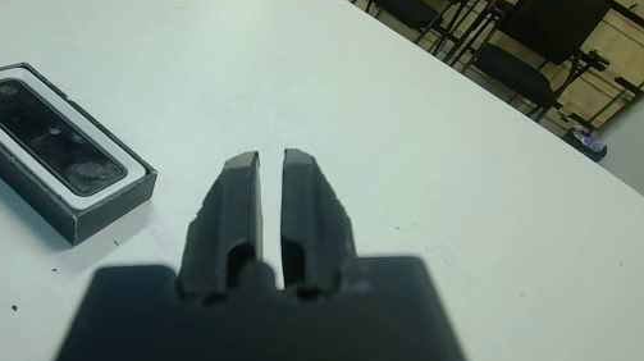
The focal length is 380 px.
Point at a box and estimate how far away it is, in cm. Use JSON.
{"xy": [53, 152], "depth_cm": 18.3}
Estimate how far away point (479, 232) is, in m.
0.308
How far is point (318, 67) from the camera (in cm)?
40.8
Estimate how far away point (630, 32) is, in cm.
187.6
